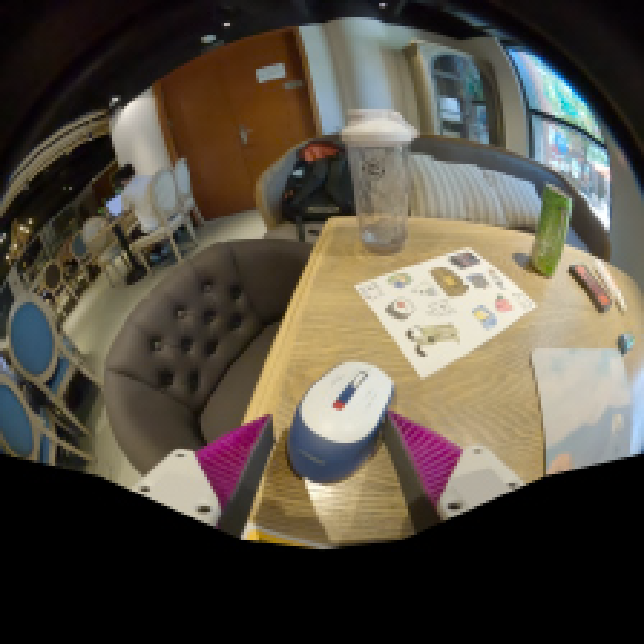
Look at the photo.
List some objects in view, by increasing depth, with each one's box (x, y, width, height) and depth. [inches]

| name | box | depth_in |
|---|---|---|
| clear plastic bottle | [342, 109, 75, 144] | 9.3 |
| sticker sheet | [356, 247, 179, 133] | 10.7 |
| brown leather armchair | [104, 239, 206, 235] | 19.9 |
| striped cushion | [411, 155, 95, 72] | 34.1 |
| black backpack | [282, 141, 74, 101] | 39.5 |
| blue upholstered chair | [172, 158, 32, 66] | 85.2 |

